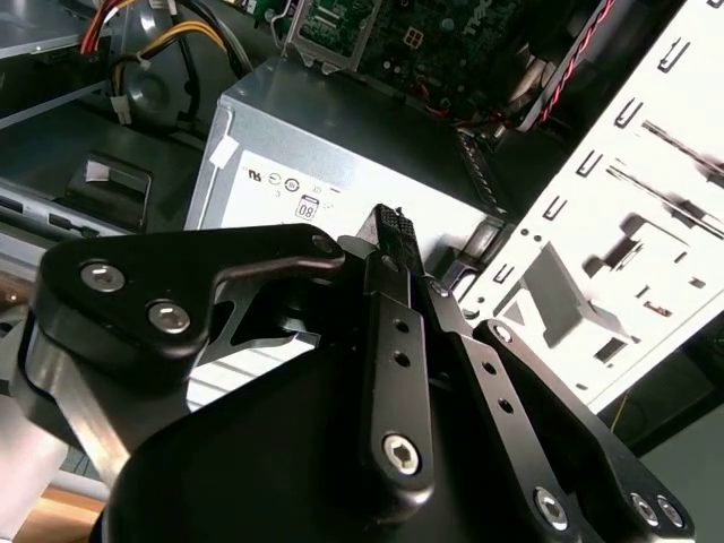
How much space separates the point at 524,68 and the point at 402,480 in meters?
0.23

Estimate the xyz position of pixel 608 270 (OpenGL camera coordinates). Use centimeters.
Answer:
(21.8, -0.1, -39.1)

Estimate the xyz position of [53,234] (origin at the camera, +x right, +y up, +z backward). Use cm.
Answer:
(-14.7, 1.7, -21.3)

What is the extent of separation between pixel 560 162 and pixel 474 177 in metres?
0.07

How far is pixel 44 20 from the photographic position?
259 millimetres

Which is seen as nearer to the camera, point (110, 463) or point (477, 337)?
point (110, 463)

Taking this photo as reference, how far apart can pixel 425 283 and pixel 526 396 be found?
0.04 metres

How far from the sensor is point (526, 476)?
6.9cm

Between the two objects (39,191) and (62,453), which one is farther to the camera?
(62,453)

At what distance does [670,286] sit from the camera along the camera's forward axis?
42.0 cm

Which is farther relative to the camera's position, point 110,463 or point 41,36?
point 41,36

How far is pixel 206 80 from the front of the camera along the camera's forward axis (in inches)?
12.69

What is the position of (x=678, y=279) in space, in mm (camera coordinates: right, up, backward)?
(298, -10, -416)

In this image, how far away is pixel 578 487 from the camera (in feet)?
0.29

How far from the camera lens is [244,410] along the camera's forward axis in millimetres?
69

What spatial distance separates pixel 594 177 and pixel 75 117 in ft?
1.10

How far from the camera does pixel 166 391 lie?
0.07 m

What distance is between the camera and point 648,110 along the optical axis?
6.55 inches

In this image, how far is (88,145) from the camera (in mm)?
303

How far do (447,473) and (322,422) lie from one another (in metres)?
0.02

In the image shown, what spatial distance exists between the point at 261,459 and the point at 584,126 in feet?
0.58

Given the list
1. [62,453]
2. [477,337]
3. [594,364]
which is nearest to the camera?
[477,337]

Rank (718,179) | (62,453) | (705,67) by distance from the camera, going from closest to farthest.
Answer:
(705,67)
(718,179)
(62,453)
